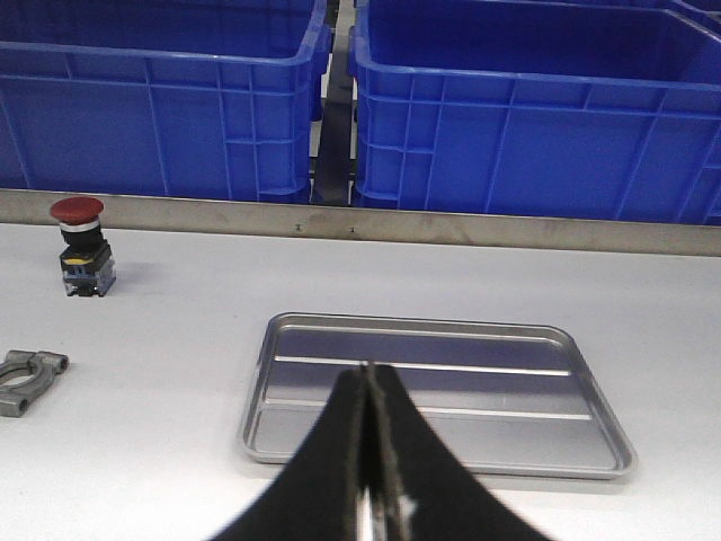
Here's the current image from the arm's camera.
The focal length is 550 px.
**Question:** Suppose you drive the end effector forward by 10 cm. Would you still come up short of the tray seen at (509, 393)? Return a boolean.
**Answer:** true

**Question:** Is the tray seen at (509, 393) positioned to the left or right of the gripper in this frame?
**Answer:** right

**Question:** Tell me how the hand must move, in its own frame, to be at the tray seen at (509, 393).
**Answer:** 10.1 cm right; 15.3 cm down; 23.1 cm forward

